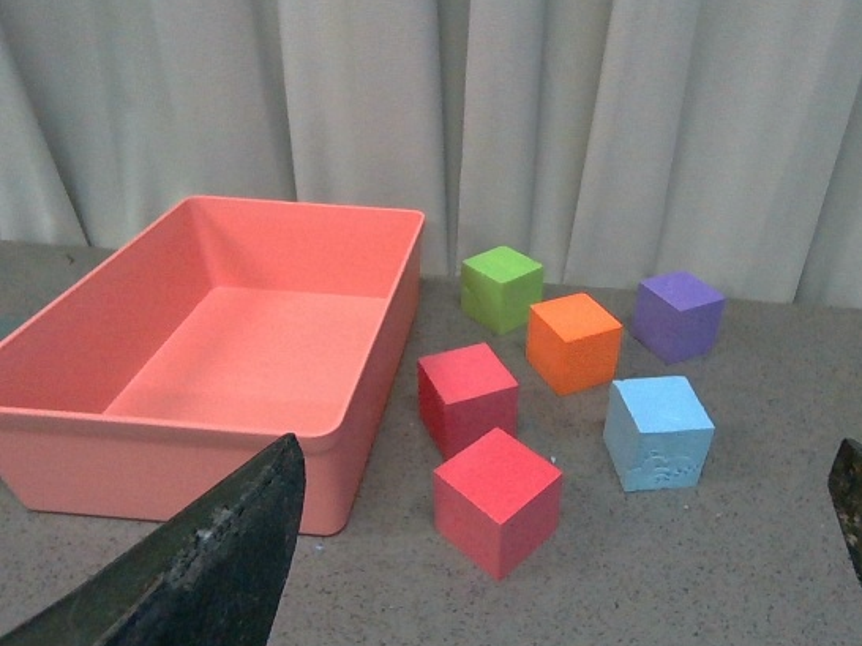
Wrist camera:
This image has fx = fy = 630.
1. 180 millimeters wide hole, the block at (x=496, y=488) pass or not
yes
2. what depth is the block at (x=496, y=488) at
388 millimeters
